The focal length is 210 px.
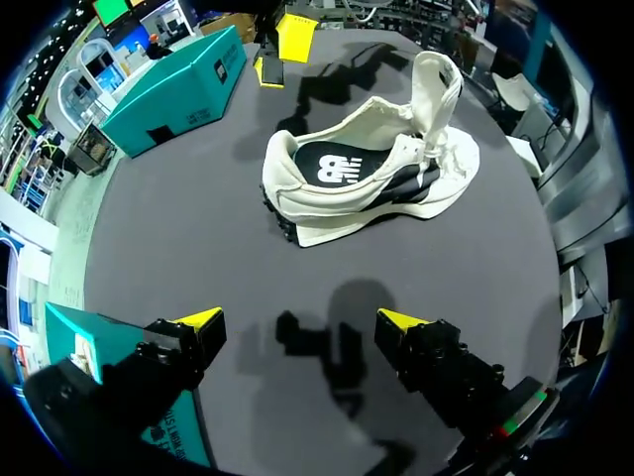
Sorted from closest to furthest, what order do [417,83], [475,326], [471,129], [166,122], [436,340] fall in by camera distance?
[436,340] < [417,83] < [475,326] < [471,129] < [166,122]

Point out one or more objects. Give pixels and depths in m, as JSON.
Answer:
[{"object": "dark insole", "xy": [331, 169], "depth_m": 0.186}]

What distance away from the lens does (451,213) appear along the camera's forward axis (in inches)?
8.95

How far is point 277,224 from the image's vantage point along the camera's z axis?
24.9cm

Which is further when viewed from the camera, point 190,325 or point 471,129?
point 471,129

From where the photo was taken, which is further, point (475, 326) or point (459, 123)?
point (459, 123)

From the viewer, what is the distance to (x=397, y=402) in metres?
0.163

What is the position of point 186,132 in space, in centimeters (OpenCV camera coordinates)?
(-26.9, -22.8, 35.6)

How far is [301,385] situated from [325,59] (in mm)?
661

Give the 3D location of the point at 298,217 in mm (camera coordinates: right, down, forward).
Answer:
(-11, -18, 192)

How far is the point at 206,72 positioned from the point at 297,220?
0.349m

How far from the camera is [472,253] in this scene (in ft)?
0.677

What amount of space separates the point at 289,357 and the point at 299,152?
0.682 ft

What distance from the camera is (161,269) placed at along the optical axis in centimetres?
25.2

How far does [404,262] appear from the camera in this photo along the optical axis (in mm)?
217

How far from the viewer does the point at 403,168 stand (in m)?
0.156

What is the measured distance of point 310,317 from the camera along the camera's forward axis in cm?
21.1

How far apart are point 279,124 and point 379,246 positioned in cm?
25.5
